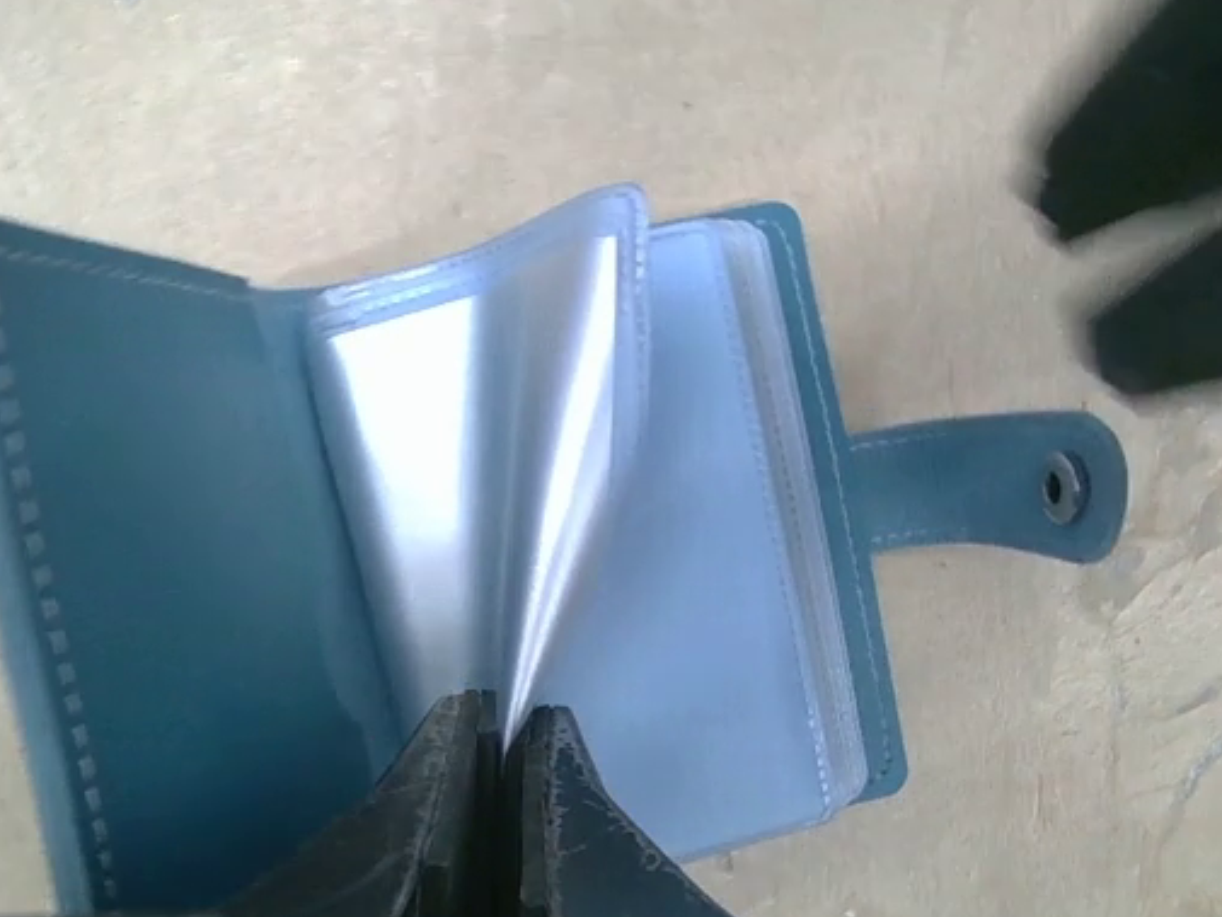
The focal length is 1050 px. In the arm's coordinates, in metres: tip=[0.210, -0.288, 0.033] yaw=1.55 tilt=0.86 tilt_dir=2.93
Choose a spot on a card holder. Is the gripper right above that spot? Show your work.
Card holder: pixel (487, 468)
Spot straight below the gripper: (485, 699)
Gap right in the image: about -0.004 m
Gap up in the image: about 0.036 m
Image right, in the arm's axes = (cos(yaw), sin(yaw)) = (cos(1.55), sin(1.55)) = (0.021, 1.000)
Image up, in the arm's axes = (-sin(yaw), cos(yaw)) = (-1.000, 0.021)
Move = gap right * image right + gap up * image up = -0.004 * (0.021, 1.000) + 0.036 * (-1.000, 0.021) = (-0.036, -0.003) m
Target = tip + move = (0.210, -0.288) + (-0.036, -0.003) = (0.174, -0.291) m
Length of the move = sqrt((-0.036)^2 + (-0.003)^2) = 0.036 m
Lined up (within 0.02 m)? 0.036 >= 0.02, so no
